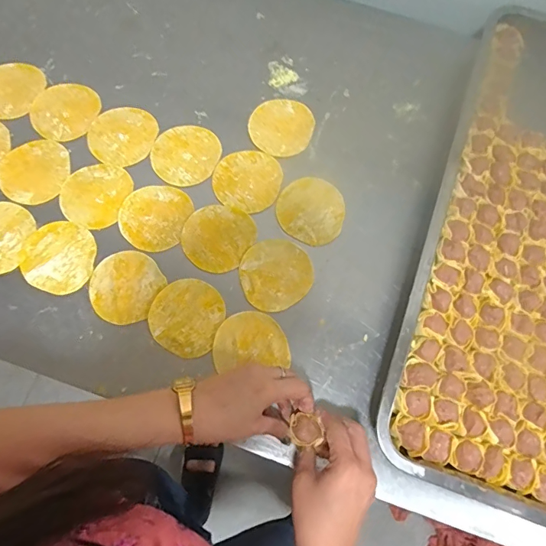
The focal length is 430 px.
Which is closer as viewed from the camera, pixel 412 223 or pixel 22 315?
pixel 22 315

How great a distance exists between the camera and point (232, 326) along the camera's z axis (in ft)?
1.541

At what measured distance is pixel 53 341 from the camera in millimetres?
461

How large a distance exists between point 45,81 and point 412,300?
51.7cm

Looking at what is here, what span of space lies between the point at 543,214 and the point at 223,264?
37.1 cm

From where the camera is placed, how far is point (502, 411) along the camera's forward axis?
1.414 feet

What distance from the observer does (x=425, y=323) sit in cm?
45.6

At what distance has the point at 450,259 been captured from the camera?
1.560ft

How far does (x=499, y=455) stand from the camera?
41.8cm

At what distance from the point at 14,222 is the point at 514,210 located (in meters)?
0.575

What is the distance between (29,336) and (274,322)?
10.28 inches

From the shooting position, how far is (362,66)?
58.5 cm

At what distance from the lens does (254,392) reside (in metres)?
0.371

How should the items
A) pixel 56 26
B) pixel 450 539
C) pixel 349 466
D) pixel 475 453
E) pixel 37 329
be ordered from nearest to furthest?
pixel 349 466 → pixel 475 453 → pixel 37 329 → pixel 56 26 → pixel 450 539

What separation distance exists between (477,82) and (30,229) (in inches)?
22.53

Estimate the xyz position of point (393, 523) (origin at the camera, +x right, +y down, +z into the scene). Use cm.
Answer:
(32.2, 67.0, 115.3)

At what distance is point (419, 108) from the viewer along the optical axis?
567mm

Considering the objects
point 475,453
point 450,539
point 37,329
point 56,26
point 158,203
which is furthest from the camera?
point 450,539

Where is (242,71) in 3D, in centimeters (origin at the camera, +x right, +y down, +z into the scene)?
(-4.0, -26.7, 57.1)

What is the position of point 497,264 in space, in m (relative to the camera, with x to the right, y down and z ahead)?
(0.247, -0.010, 0.474)

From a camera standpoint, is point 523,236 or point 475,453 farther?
point 523,236

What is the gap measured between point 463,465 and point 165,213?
41.0 centimetres

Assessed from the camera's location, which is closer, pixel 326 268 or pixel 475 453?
pixel 475 453
